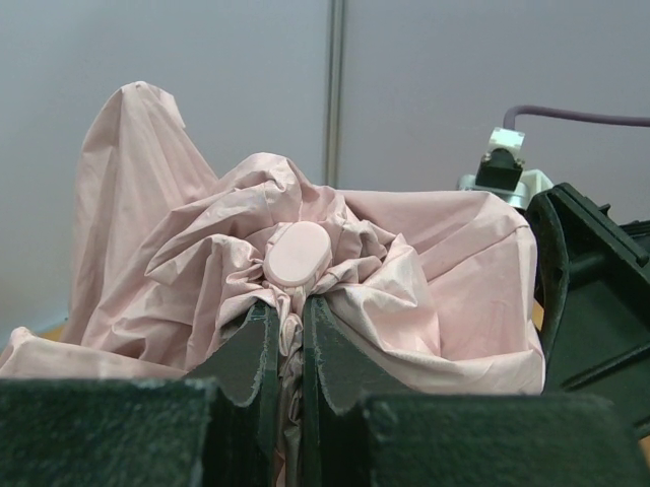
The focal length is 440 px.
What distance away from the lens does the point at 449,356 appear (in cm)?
14.8

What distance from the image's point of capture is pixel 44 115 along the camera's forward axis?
0.554m

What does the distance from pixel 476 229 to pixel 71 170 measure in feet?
2.005

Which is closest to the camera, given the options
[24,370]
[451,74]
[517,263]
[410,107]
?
[24,370]

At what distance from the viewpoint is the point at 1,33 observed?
492mm

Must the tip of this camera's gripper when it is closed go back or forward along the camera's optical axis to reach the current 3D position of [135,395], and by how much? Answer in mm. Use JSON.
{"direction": "back", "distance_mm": 116}

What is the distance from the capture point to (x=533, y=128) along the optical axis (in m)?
0.733

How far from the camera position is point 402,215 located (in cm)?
18.5

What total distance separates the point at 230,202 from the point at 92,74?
22.51 inches

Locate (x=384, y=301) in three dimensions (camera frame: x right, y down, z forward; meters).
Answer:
(0.018, 0.018, 0.135)

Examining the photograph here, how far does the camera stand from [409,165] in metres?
0.910

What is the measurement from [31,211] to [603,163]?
2.741 feet

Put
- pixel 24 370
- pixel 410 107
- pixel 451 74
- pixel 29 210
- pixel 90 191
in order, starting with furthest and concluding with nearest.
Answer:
pixel 410 107 > pixel 451 74 > pixel 29 210 > pixel 90 191 > pixel 24 370

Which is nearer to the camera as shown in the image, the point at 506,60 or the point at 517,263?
the point at 517,263

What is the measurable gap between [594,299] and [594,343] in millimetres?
20

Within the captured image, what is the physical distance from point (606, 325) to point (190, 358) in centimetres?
16.3

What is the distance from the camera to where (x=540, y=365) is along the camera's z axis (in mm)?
144

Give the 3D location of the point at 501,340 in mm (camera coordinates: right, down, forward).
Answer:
(57, 32, 146)

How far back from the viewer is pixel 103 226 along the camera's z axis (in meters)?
0.188

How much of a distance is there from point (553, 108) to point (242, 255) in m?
0.719

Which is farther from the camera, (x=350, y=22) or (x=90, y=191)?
(x=350, y=22)

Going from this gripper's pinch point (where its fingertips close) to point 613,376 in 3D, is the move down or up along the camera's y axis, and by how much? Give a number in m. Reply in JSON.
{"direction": "down", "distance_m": 0.031}

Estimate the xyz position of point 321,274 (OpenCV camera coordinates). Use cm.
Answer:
(-0.1, 0.9, 13.0)

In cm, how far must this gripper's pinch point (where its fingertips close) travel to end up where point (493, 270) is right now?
7.2

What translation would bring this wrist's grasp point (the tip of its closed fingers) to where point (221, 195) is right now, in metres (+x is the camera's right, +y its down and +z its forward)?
(-0.024, -0.036, 0.001)

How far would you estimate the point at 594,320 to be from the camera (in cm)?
18.4

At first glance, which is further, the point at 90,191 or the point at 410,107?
the point at 410,107
